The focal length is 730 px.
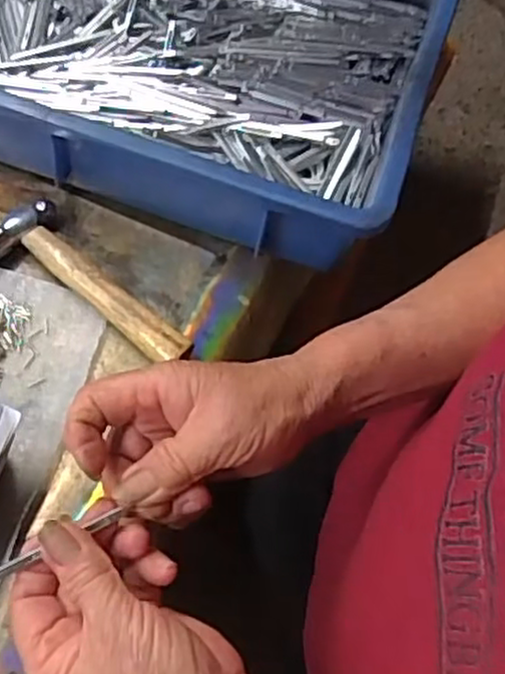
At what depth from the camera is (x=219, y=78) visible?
1.711 feet

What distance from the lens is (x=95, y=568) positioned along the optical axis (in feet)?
0.982

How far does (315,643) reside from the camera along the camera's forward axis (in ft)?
1.249

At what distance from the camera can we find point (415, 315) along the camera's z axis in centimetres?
36.6

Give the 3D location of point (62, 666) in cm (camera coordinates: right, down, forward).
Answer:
(-7.6, 13.1, 28.4)

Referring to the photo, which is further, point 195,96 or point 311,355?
point 195,96

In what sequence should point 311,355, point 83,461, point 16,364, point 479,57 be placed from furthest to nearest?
point 479,57
point 16,364
point 311,355
point 83,461

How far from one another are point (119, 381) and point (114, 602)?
0.308 feet

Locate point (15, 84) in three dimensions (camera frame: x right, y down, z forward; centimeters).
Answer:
(-17.5, -18.7, 51.9)

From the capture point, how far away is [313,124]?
506 mm

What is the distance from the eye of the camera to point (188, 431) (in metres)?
0.318

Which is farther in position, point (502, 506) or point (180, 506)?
point (180, 506)

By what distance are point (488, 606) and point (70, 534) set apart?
16.3 centimetres

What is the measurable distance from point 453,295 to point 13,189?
0.307 m

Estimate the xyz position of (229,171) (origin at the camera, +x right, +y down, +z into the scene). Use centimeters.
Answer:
(-1.4, -9.8, 43.0)

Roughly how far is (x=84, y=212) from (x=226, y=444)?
0.248m

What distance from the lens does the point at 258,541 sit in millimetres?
492

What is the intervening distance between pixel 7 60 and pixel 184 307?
244mm

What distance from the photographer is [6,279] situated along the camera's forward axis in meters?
0.461

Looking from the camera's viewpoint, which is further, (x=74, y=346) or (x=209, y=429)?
(x=74, y=346)

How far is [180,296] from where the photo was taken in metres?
0.477

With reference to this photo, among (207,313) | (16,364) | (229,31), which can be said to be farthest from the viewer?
(229,31)

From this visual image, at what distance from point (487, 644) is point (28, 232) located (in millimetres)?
354
